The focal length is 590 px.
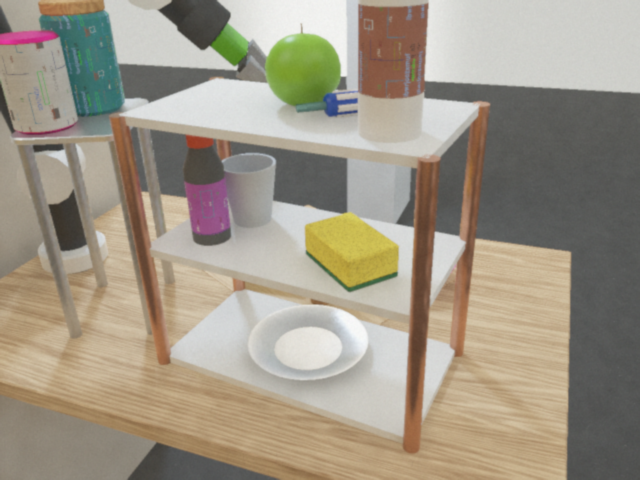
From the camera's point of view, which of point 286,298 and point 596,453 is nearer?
point 286,298

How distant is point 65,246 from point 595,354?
1.606 m

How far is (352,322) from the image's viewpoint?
0.818m

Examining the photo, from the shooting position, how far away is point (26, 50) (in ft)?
2.184

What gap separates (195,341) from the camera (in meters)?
0.817

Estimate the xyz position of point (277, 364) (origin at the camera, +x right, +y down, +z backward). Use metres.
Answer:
(-0.054, 0.158, -0.755)

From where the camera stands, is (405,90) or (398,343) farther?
(398,343)

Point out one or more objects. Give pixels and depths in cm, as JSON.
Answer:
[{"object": "plate", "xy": [307, 342], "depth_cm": 80.1}, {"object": "bottle", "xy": [206, 192], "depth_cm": 68.3}]

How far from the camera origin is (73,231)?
3.280 ft

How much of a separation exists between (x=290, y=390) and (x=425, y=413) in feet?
0.536

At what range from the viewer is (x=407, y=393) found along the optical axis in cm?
61.3

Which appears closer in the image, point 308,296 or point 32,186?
point 308,296

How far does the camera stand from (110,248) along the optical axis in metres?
1.087

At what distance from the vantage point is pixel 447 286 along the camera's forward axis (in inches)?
37.11

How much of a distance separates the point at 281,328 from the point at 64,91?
408 mm

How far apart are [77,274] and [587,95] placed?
449.2cm

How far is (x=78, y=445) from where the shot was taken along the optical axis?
4.297 ft

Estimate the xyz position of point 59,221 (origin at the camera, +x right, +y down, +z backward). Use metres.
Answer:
(-0.431, -0.031, -0.984)
